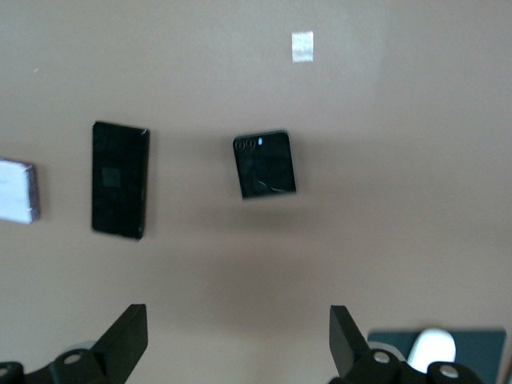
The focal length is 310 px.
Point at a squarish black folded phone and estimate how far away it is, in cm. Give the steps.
Location: (266, 163)
Endpoints: (260, 133), (268, 196)
Apparent size = √((268 - 260)² + (196 - 133)²) = 64 px
Physical size ≈ 8.1 cm
Depth = focal length · physical size / apparent size = 310 · 8.1 / 64 = 39.2 cm
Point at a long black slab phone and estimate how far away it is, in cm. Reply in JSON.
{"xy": [120, 180], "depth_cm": 41.0}
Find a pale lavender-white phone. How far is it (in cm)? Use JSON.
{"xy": [16, 190], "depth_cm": 41.8}
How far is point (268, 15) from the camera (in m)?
0.348
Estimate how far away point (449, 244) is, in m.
0.425
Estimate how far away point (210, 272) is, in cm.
46.0
